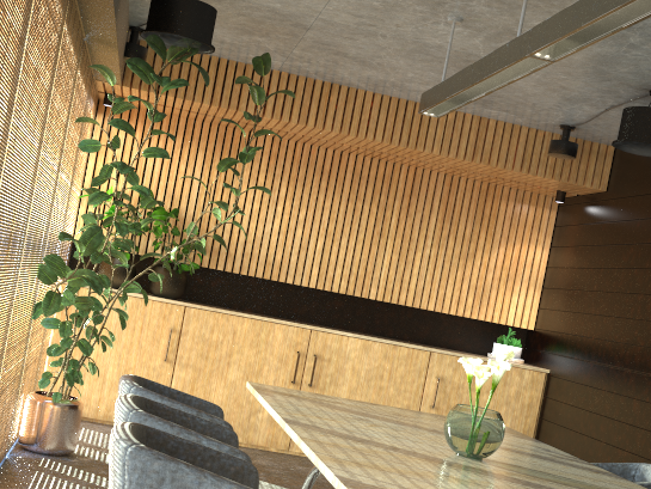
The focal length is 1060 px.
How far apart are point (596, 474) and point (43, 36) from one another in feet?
11.8

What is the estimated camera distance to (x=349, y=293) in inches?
430

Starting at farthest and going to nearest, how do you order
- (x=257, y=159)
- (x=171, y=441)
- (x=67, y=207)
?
(x=257, y=159)
(x=67, y=207)
(x=171, y=441)

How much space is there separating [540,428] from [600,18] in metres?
6.82

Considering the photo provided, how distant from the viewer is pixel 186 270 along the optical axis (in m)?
10.3

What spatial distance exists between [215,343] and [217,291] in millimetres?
946

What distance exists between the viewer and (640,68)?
737 centimetres

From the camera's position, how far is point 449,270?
1115 centimetres

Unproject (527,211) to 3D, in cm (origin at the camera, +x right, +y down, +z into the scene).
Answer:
(213, -35, 1128)

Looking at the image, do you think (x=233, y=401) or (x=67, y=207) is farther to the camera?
(x=233, y=401)

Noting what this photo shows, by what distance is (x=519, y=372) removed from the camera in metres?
10.6

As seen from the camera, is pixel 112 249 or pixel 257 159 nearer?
pixel 112 249

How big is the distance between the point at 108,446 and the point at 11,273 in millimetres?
3322

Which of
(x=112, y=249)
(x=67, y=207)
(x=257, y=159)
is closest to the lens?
(x=112, y=249)

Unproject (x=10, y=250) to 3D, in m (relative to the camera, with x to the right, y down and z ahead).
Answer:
(-1.66, 0.03, 5.58)

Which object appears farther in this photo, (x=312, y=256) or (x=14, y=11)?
(x=312, y=256)

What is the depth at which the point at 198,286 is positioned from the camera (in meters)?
10.9

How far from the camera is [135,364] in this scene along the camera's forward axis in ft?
32.6

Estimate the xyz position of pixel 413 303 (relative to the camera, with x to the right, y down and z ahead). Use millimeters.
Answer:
(923, 614, 11062)

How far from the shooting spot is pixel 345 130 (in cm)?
979

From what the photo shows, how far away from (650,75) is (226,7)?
3046mm

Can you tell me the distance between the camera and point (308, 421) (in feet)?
17.4

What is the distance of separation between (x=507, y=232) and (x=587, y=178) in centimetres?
129
